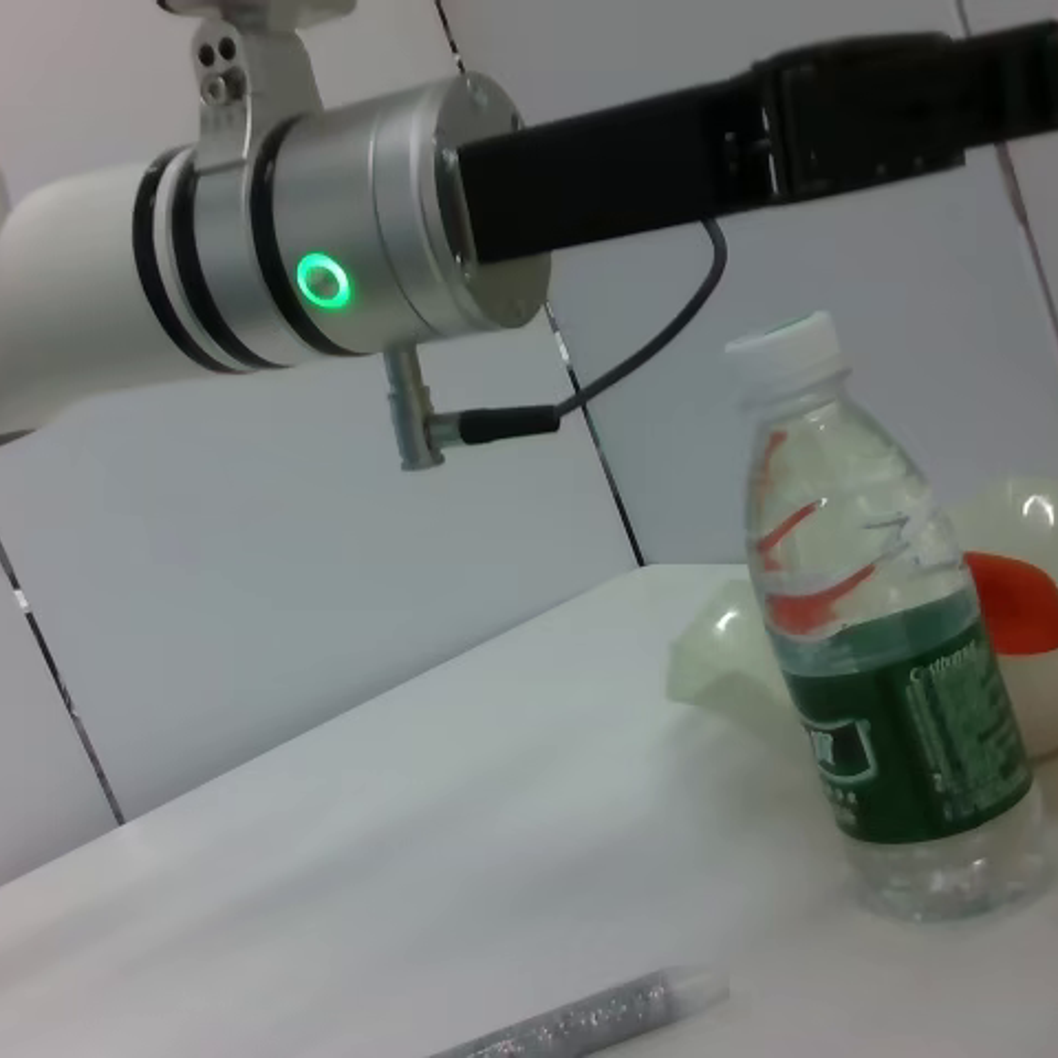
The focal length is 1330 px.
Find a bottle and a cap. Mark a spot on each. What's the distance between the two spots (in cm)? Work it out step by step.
Bottle: pixel (862, 583), depth ≈ 36.8 cm
Cap: pixel (787, 358), depth ≈ 36.6 cm
Offset in the image plane ≈ 6.5 cm
Depth offset = 36.8 - 36.6 = 0.2 cm
Straight-line distance = sqrt(offset in the image plane^2 + depth offset^2) = sqrt(6.5^2 + 0.2^2) = 6.5 cm
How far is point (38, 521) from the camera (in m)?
0.826
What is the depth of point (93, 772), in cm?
84.1
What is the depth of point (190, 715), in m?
0.861
